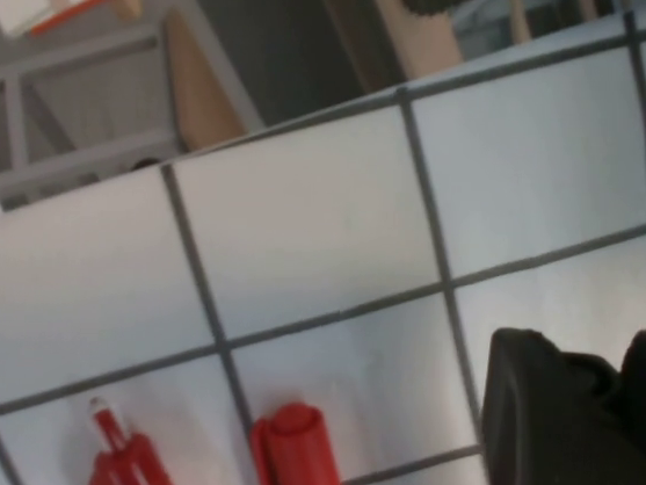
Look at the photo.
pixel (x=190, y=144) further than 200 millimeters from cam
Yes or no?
no
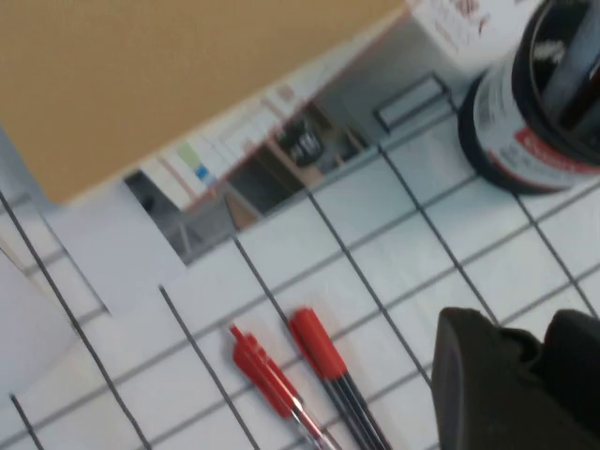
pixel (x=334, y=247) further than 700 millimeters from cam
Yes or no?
no
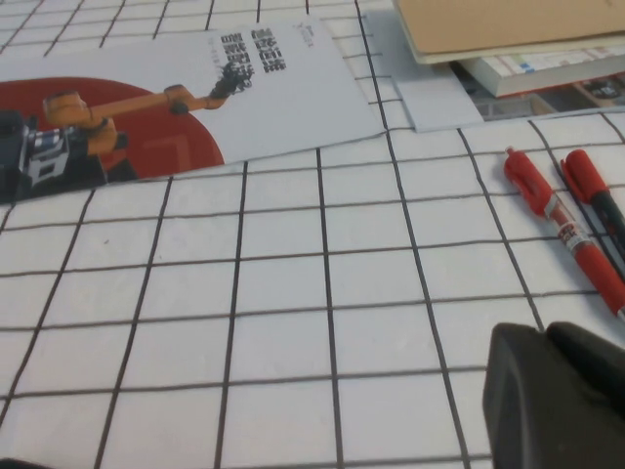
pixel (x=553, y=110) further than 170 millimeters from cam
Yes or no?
yes
